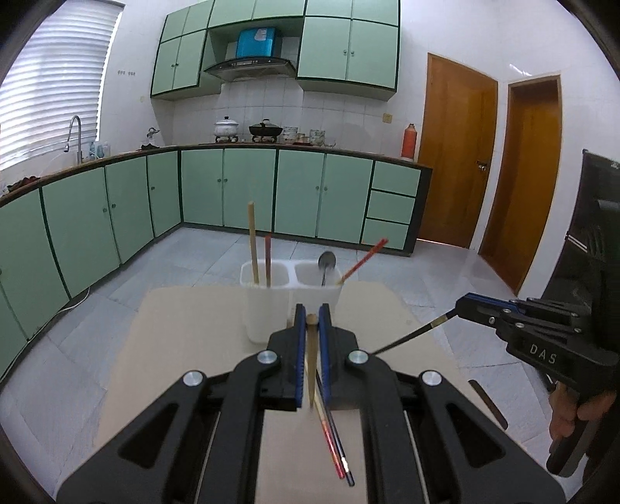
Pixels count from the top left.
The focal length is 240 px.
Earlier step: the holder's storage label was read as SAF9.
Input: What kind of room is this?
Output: A kitchen
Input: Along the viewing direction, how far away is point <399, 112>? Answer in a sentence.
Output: The distance between the lens and point <399, 112> is 190cm.
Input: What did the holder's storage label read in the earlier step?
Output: SAF9
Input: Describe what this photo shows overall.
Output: A robotic or hand-held gripper reaches over a pale tabletop, holding a thin stick in front of a white holder with sticks and a spoon-like utensil in it. On the right, a hand holds another black gripper that has a long dark stick. Behind them is a kitchen with green cabinets, a stove with pots, and two brown doors.
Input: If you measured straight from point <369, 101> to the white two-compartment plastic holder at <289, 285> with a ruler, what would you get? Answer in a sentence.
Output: The distance of point <369, 101> from the white two-compartment plastic holder at <289, 285> is about 225cm.
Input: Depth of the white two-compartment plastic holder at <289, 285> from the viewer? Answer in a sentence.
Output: The white two-compartment plastic holder at <289, 285> sits 33cm from the camera.
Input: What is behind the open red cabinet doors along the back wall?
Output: The cabinet doors are green and closed.
